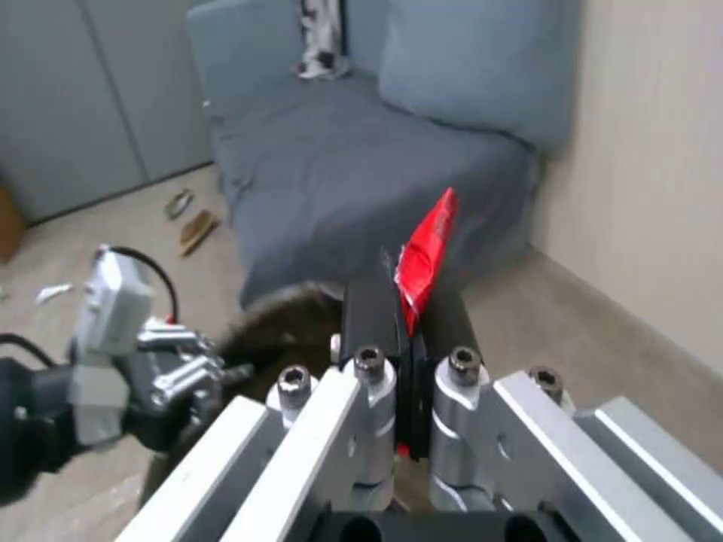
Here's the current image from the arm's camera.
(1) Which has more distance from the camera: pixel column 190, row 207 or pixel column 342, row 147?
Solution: pixel column 190, row 207
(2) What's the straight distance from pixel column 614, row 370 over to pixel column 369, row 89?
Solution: approx. 1.03 m
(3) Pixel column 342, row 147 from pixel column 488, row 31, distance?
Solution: approx. 0.42 m
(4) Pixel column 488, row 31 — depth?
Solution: approx. 0.84 m
